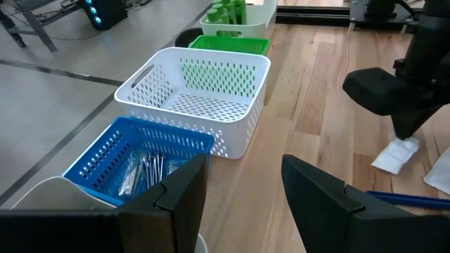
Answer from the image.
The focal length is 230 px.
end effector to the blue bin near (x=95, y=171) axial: 16.0 centimetres.
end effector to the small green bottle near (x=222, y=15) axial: 43.2 centimetres.
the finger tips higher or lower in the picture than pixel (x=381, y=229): Higher.
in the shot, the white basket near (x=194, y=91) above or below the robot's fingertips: Above.
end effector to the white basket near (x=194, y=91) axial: 32.9 centimetres.
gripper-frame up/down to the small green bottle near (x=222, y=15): 11.7 centimetres up.
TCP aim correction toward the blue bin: 18.0 centimetres left / 9.8 centimetres down.
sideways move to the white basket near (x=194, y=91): 7.1 centimetres left.
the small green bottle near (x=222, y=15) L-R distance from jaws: 2.0 centimetres left.
